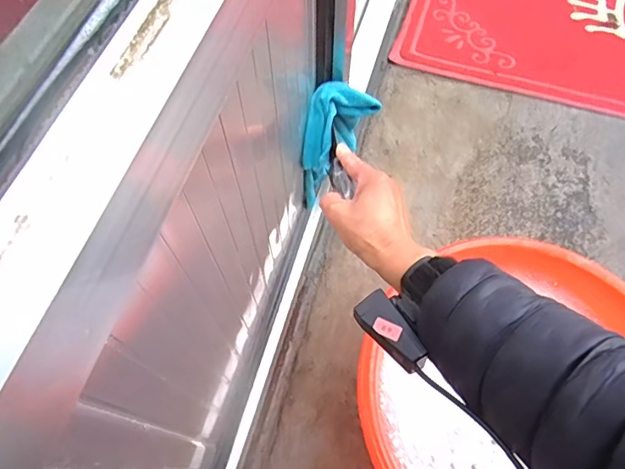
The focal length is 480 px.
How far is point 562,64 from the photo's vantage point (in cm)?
94.3

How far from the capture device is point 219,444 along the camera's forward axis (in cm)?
50.8

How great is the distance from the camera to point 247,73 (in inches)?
17.85

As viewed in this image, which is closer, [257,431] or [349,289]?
[257,431]

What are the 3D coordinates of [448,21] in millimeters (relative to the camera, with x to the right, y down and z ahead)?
(252, -395, 897)

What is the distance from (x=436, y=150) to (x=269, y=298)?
384mm

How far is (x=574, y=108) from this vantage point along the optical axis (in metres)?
0.80

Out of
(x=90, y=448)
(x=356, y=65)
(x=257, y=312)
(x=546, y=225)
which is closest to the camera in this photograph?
(x=90, y=448)

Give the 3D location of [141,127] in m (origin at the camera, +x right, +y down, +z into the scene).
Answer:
(-0.060, -0.038, 0.171)

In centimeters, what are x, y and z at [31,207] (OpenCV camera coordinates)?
(-8.8, -0.8, 15.2)

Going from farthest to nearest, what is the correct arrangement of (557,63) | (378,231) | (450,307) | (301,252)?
(557,63) > (301,252) > (378,231) > (450,307)

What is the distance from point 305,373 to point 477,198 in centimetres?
36.6

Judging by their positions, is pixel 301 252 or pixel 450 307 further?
pixel 301 252

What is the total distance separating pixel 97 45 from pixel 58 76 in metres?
0.02

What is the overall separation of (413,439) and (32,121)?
0.51m

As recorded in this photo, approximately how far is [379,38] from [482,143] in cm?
25.7

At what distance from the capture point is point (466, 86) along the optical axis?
2.720ft

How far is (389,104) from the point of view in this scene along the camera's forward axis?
80.7cm

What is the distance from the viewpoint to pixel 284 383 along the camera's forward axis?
59.9cm

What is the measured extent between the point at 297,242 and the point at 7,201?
1.602 ft

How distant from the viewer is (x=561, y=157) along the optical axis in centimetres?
76.5

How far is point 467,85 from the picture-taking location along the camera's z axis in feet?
2.72

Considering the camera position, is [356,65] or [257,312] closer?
[257,312]
